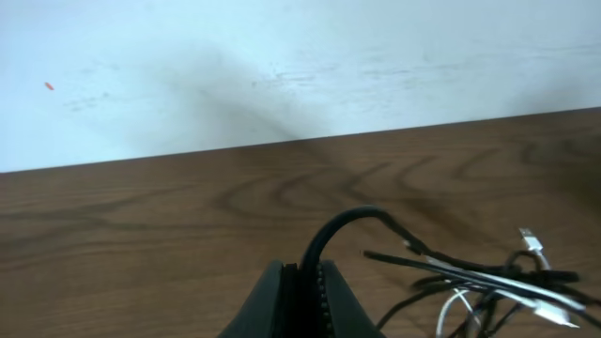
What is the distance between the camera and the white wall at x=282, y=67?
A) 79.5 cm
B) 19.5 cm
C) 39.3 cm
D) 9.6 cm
C
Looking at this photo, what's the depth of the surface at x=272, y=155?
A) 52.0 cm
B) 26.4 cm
A
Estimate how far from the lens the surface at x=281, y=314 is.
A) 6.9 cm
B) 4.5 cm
A
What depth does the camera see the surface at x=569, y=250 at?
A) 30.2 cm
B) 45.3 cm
B
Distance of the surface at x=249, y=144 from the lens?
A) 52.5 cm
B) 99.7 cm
A
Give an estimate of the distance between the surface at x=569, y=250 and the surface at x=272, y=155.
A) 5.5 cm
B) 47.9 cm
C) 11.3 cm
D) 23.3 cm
B
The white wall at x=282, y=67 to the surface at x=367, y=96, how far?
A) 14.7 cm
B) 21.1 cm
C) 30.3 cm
A
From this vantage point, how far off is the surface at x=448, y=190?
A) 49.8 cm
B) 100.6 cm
A
